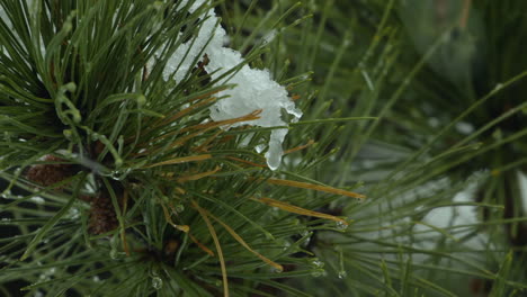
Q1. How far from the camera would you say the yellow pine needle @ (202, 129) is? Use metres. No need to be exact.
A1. 0.40

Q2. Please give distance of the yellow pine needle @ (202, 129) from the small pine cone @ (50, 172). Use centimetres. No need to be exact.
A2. 7

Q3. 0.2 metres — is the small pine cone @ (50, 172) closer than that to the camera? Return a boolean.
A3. false

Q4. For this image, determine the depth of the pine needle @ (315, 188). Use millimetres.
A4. 417

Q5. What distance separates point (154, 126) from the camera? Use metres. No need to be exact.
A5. 0.40

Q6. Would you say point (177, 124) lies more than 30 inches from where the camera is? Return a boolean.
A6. false

